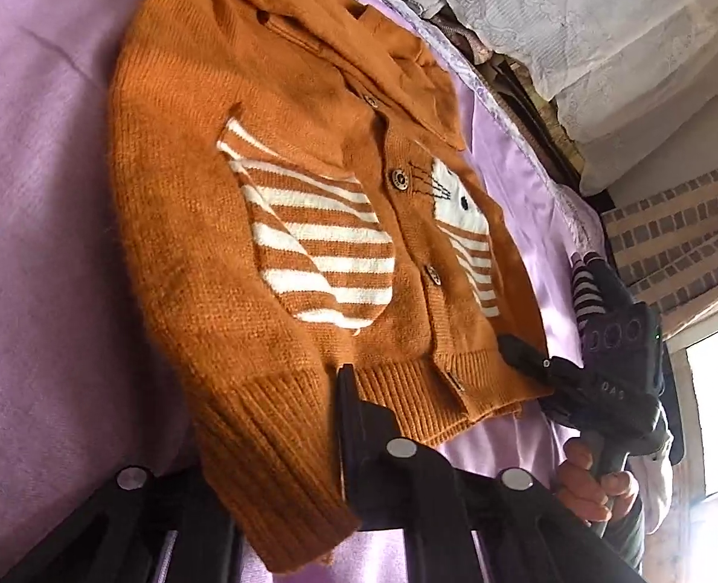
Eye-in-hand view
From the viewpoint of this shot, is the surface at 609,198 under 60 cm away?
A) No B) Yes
A
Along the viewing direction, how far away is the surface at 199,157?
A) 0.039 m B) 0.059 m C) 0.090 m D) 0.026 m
C
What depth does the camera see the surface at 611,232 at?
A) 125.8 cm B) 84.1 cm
B
